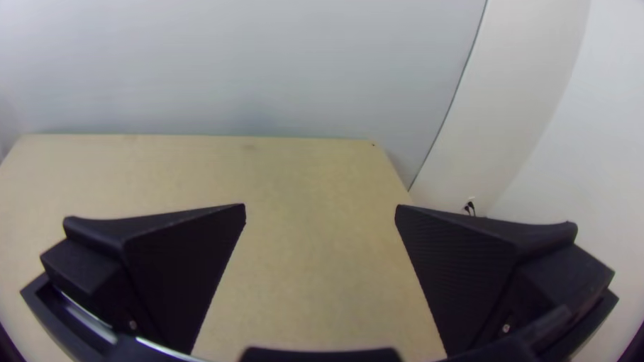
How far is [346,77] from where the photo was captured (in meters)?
0.534

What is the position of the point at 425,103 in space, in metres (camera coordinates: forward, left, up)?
(0.643, -0.307, 0.222)

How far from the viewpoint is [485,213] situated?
1.442 meters

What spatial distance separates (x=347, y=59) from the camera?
50.3 centimetres

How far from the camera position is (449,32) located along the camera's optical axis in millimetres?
487

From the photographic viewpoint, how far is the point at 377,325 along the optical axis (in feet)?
0.934

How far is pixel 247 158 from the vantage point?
475 millimetres

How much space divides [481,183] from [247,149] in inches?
46.27

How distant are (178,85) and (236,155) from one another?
0.712ft

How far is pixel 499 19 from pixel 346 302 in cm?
82.0

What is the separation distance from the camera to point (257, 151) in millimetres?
496

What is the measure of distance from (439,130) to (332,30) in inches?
19.65

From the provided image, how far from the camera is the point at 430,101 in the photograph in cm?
64.2

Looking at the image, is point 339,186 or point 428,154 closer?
point 339,186

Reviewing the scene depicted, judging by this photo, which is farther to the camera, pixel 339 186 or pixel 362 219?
pixel 339 186

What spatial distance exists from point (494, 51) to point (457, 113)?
0.255m

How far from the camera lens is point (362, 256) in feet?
1.196

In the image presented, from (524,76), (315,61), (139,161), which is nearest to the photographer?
(139,161)

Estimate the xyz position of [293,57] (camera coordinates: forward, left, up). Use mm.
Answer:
(472, 63, 264)

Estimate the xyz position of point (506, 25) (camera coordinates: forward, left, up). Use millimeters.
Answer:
(474, -581, 456)

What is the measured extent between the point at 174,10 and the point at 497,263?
56.5 centimetres

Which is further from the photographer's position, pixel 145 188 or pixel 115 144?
pixel 115 144

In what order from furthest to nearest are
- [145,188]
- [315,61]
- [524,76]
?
[524,76] > [315,61] > [145,188]
